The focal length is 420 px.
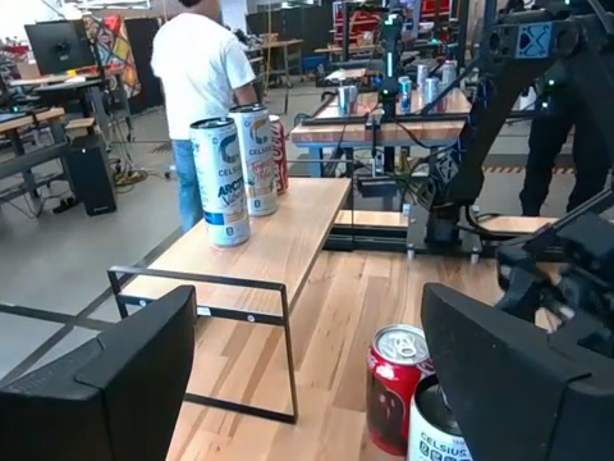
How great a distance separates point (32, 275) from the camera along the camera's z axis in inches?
99.23

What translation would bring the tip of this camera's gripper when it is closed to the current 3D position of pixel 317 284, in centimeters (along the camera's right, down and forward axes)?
(1.6, 7.3, 60.2)

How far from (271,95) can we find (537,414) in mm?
4758

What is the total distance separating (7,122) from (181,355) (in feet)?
11.793

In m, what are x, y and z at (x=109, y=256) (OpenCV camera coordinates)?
(-1.353, 0.180, 2.721)

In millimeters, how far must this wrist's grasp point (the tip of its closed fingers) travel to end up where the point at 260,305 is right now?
305

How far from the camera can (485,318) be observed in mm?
86

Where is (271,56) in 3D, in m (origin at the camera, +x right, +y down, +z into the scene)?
(-0.406, -1.959, 4.671)

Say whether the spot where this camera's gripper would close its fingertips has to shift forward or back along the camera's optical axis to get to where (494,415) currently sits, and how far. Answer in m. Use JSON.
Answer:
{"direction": "back", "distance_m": 0.032}

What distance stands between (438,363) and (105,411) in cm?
7.2

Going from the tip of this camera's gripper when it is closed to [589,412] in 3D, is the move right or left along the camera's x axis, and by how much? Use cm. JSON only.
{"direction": "right", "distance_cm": 3.7}

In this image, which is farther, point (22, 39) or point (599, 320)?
point (22, 39)

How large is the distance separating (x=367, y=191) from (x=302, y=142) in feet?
2.905

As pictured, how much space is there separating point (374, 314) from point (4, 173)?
134.92 inches

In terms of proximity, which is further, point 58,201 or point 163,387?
point 58,201

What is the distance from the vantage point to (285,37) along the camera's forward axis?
4.543 m

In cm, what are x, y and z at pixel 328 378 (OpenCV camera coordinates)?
(2.5, 18.5, 51.8)

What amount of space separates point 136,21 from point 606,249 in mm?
5065

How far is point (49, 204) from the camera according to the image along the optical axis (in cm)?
370.0

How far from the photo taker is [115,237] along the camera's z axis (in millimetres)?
2999

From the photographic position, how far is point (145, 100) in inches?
183.37

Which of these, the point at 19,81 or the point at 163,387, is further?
the point at 19,81

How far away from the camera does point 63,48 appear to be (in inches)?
146.09

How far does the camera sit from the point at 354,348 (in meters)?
0.562

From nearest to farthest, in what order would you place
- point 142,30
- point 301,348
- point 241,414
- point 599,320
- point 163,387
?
point 163,387 → point 599,320 → point 241,414 → point 301,348 → point 142,30

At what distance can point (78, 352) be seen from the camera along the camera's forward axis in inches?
2.63

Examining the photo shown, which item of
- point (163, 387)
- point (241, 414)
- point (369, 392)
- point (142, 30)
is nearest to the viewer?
point (163, 387)
